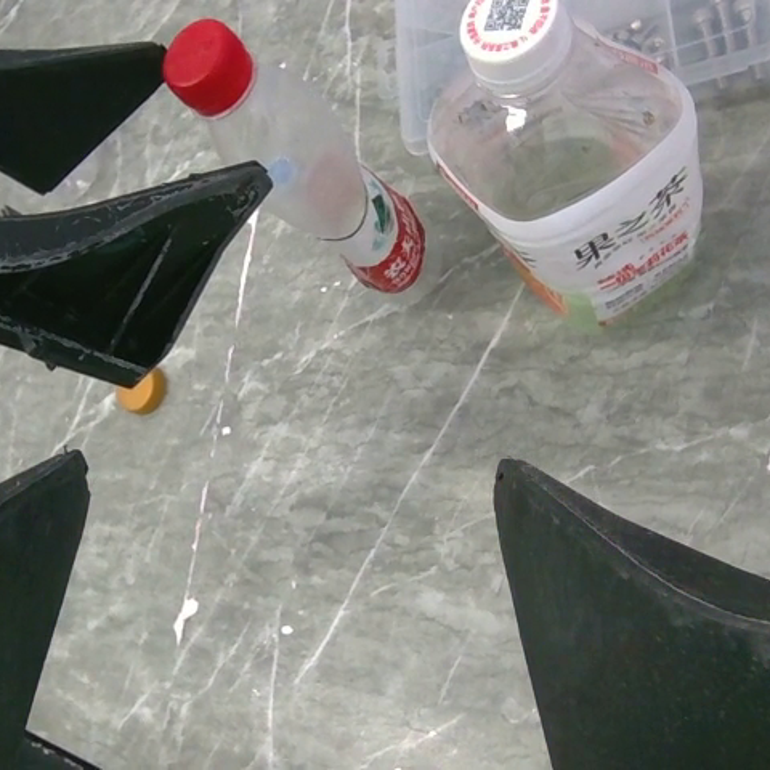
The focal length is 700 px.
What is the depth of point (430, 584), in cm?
41.1
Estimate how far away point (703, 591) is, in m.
0.076
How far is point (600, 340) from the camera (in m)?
0.390
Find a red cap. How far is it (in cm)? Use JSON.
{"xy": [209, 63], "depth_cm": 25.5}
